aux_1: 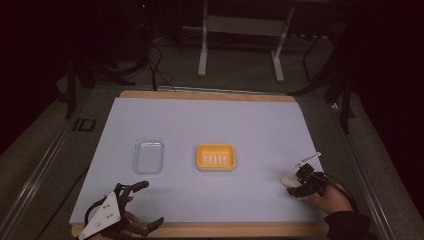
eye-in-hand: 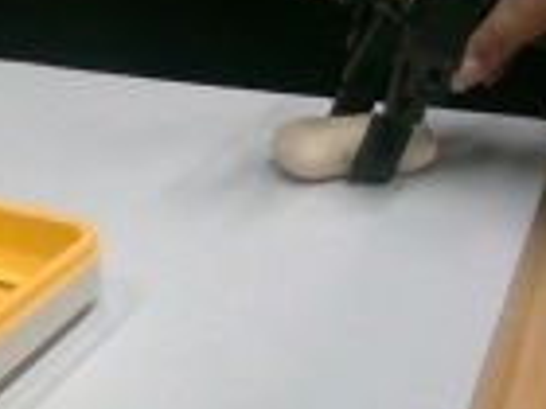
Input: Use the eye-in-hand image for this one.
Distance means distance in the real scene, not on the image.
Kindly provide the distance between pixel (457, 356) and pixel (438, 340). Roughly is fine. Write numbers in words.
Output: Thirteen millimetres
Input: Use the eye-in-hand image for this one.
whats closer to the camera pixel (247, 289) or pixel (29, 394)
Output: Pixel (29, 394)
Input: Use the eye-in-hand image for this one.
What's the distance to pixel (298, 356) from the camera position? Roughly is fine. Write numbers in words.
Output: Three hundred fifty-four millimetres
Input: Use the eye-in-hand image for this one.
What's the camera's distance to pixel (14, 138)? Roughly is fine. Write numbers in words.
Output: Five hundred eighty-two millimetres
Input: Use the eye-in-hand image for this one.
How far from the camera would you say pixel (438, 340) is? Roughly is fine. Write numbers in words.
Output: Three hundred seventy-one millimetres
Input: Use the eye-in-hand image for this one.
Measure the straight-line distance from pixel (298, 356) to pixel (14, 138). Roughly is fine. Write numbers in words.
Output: Three hundred eighteen millimetres
